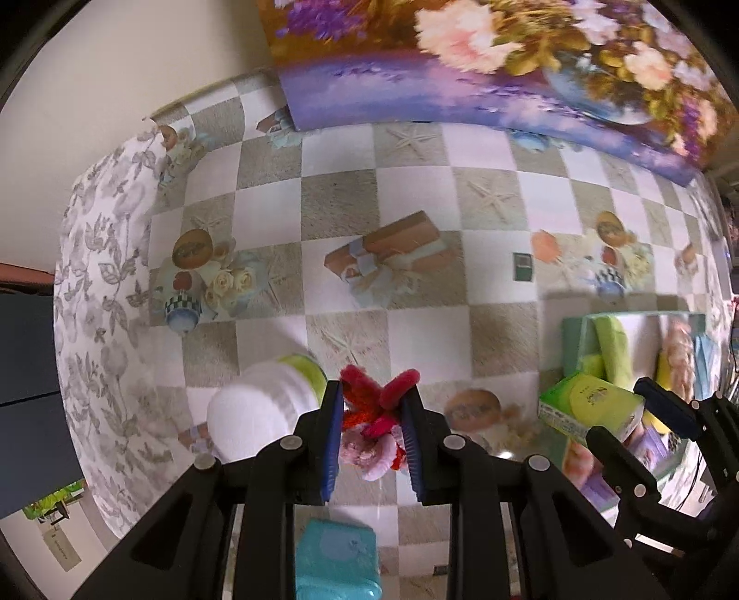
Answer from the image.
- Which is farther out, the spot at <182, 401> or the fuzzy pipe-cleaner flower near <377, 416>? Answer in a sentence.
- The more distant is the spot at <182, 401>.
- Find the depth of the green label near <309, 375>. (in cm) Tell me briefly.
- Close to 19.1 centimetres.
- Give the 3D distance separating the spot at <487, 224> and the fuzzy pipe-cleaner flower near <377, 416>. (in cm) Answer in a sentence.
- My estimate is 18.8 centimetres.
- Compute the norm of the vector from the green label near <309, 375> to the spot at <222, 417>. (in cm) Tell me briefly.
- Looks like 7.3 centimetres.
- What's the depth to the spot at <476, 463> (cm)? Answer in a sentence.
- The camera is 6.8 centimetres from the spot at <476, 463>.
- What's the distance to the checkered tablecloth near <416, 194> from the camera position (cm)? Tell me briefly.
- Close to 22.3 centimetres.
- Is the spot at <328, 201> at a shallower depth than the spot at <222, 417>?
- nope
